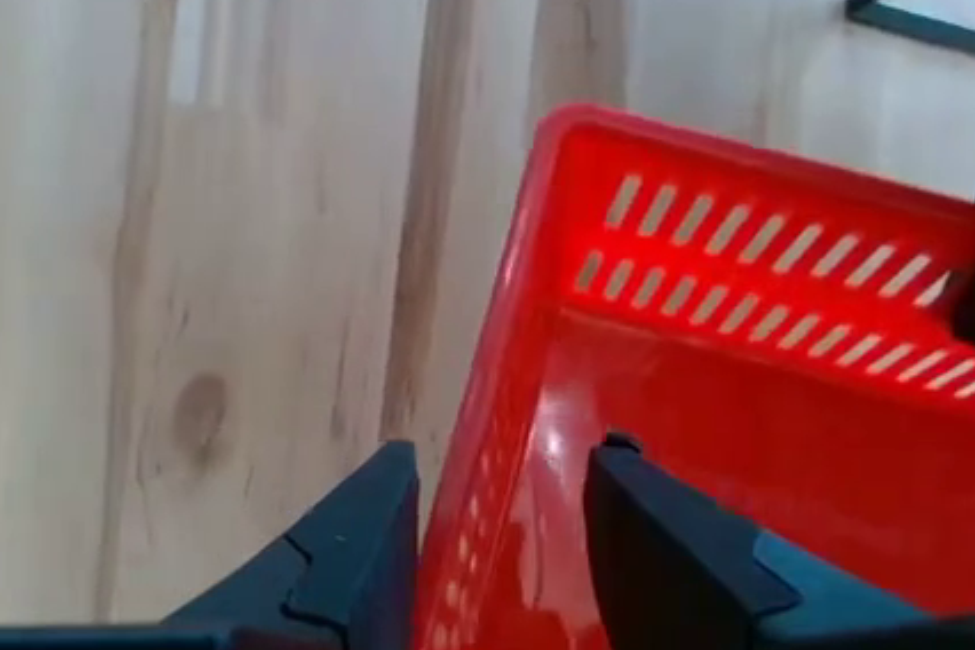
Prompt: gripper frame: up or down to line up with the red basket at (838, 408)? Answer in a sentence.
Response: To aim directly at the red basket at (838, 408), the end effector must shift, in its own frame, down.

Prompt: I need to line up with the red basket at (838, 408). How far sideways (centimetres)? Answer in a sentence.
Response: Compared with the fingertips, the red basket at (838, 408) sits off to the side by 9.5 centimeters to the right.

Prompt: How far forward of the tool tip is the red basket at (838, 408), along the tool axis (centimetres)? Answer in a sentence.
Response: Along the gripper's pointing direction, the red basket at (838, 408) lies ahead of the fingertips by 7.9 centimeters.

